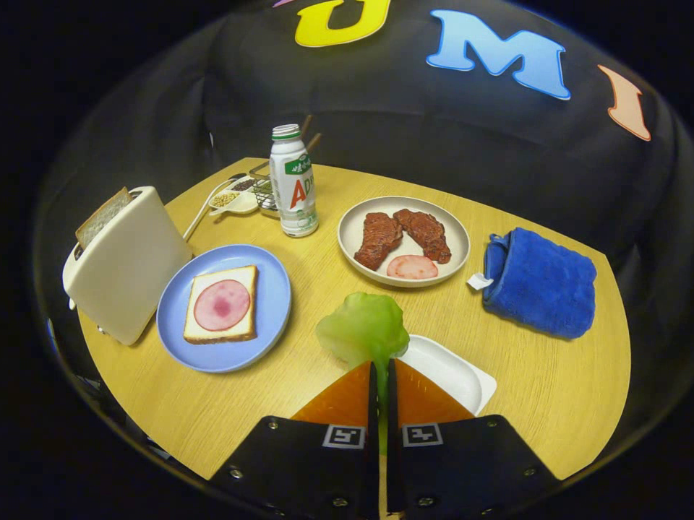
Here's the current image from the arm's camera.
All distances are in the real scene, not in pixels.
A straight line from pixel (461, 310) to pixel (288, 263) would be 10.4 inches long.
Comparing how far pixel (461, 310) and pixel (288, 263) are from the camera, the nearer is pixel (461, 310).
The camera's distance to pixel (345, 186) comes out to 21.1 inches.
A straight line from pixel (413, 423) to pixel (256, 136) would be 35.2 inches long.
Of pixel (413, 423) and pixel (337, 360), the lower depth value goes to pixel (413, 423).
Pixel (375, 225) appears at a camera distance of 15.0 inches.
Pixel (256, 136) is at a depth of 26.4 inches.
The distance of pixel (375, 225) from pixel (337, 360) is about 9.6 inches.
